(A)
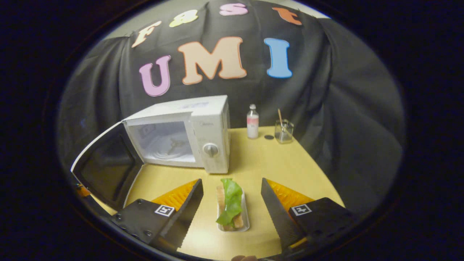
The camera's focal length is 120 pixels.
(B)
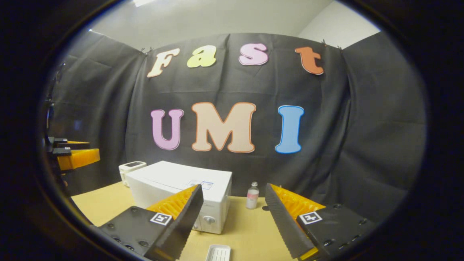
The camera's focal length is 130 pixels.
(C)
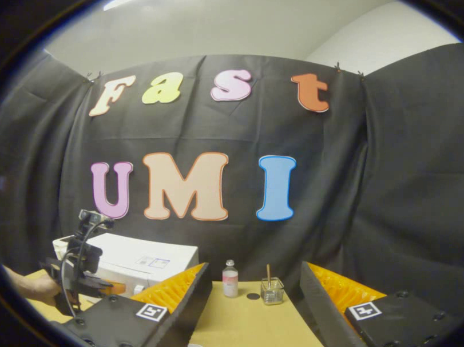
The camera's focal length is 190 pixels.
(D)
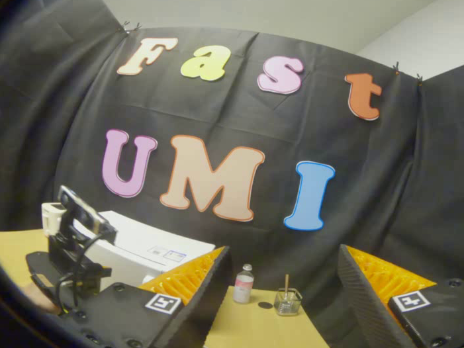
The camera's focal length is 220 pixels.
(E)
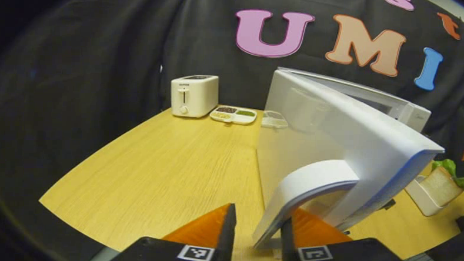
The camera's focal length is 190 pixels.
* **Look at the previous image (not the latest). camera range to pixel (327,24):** 1733mm
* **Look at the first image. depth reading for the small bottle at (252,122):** 653mm
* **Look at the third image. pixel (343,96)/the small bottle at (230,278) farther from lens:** pixel (343,96)
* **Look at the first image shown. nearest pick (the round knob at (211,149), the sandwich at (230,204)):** the sandwich
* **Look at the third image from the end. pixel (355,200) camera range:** 817mm
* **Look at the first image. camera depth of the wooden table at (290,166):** 445mm
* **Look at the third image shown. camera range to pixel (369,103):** 789mm
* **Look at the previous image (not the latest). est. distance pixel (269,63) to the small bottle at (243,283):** 1188mm
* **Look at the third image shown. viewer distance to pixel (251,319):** 491mm
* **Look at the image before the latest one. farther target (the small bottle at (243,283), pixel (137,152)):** pixel (137,152)
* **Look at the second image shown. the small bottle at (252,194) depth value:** 668mm
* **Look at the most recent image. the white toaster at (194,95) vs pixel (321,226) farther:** the white toaster at (194,95)
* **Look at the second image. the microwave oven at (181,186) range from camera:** 476mm
